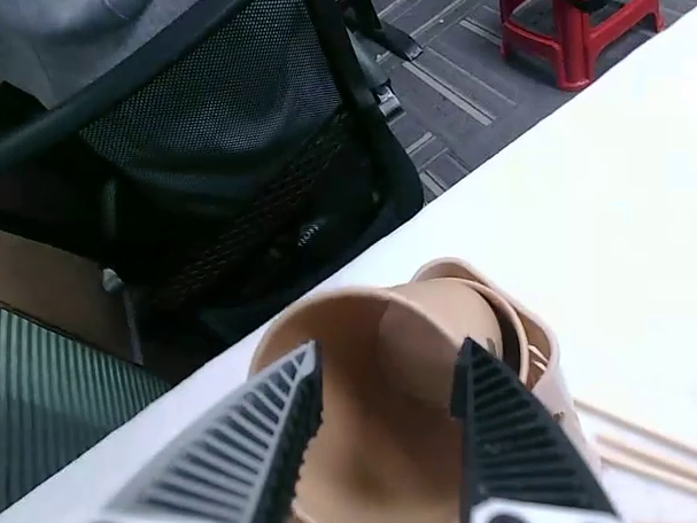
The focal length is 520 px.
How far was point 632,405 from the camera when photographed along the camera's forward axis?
303 millimetres

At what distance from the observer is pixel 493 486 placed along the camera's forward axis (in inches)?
3.33

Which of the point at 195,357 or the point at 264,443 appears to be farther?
the point at 195,357

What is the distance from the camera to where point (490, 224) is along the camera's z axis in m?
0.409

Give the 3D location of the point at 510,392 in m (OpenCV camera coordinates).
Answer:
(0.034, 0.027, 0.108)

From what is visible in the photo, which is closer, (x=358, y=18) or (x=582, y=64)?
(x=582, y=64)

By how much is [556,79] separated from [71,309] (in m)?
1.273

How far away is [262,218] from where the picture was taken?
0.679 m

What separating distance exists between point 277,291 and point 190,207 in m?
0.218

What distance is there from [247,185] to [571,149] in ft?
1.254

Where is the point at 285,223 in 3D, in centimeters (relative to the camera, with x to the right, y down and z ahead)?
(-8.6, -5.2, 70.6)

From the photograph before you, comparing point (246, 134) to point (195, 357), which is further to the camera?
point (195, 357)

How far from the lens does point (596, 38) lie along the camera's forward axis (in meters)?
1.298

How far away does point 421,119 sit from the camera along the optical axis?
4.864ft

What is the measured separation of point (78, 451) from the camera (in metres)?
0.900

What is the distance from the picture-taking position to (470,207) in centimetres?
42.6

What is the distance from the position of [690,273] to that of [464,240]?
0.152m

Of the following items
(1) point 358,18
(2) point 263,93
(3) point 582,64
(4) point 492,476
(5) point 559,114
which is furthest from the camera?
(1) point 358,18

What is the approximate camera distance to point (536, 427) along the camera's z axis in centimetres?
9.7

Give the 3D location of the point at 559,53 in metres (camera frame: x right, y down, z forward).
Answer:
(0.536, -0.529, 1.322)

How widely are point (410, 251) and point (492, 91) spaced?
1.153 m

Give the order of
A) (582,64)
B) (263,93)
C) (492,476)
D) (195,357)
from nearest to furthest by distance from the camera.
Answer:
(492,476) < (263,93) < (195,357) < (582,64)

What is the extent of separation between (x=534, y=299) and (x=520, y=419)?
279 mm
